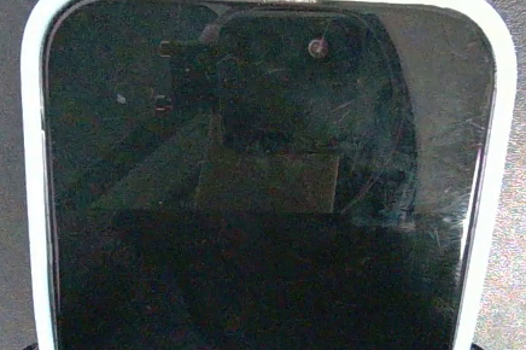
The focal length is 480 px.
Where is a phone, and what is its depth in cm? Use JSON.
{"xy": [266, 152], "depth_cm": 7.1}
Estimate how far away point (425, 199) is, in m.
0.073
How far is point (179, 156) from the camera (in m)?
0.071
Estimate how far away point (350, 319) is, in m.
0.078
